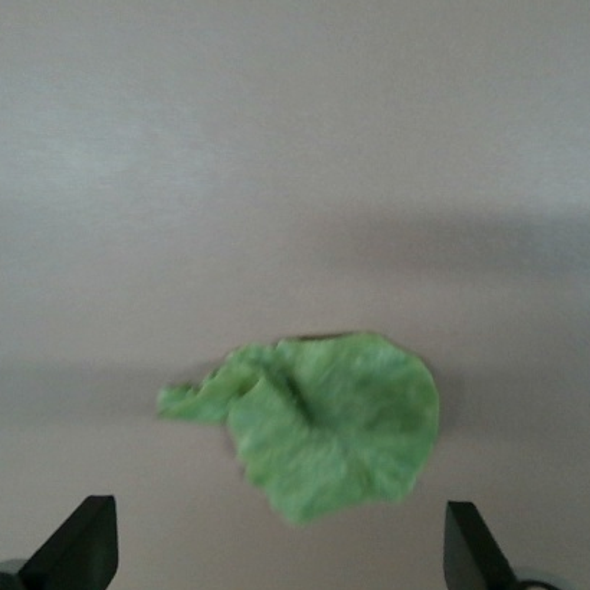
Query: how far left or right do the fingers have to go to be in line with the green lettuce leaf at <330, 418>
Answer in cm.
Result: right by 1.7 cm
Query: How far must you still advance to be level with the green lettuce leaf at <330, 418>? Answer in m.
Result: 0.141 m
